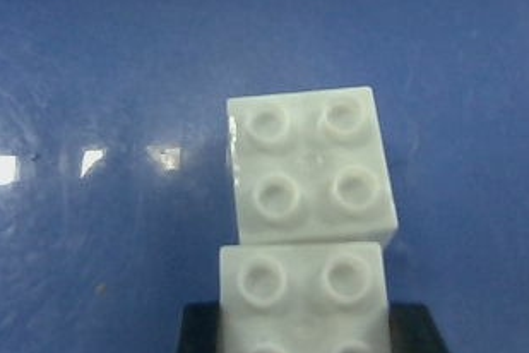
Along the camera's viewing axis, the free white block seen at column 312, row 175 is 161 millimeters out.
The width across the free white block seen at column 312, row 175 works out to 32 millimeters.
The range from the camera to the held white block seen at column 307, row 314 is 146 millimeters.
